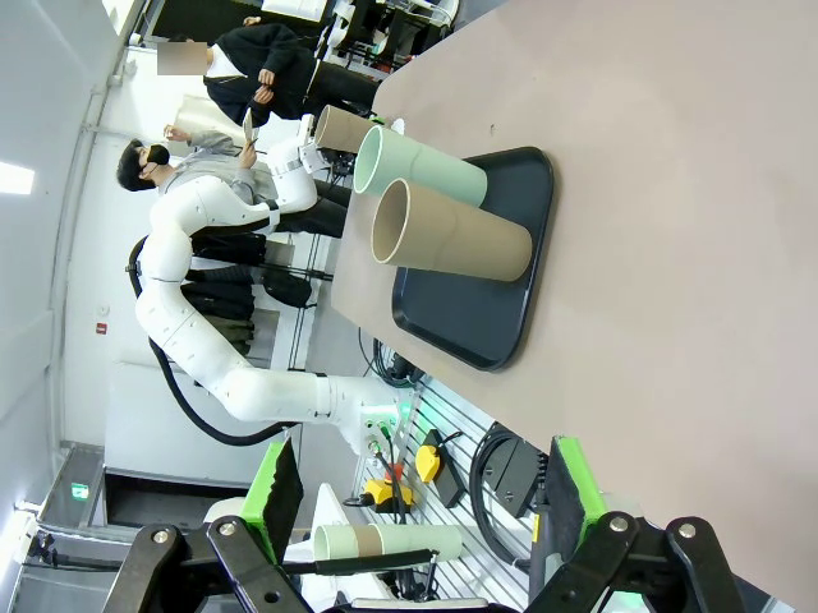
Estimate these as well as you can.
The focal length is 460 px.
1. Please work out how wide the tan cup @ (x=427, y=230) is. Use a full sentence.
The breadth of the tan cup @ (x=427, y=230) is about 2.8 in.
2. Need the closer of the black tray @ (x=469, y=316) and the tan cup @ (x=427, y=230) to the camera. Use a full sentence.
Of the black tray @ (x=469, y=316) and the tan cup @ (x=427, y=230), the camera is closer to the tan cup.
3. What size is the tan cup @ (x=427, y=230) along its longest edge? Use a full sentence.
The length of the tan cup @ (x=427, y=230) is about 6.7 in.
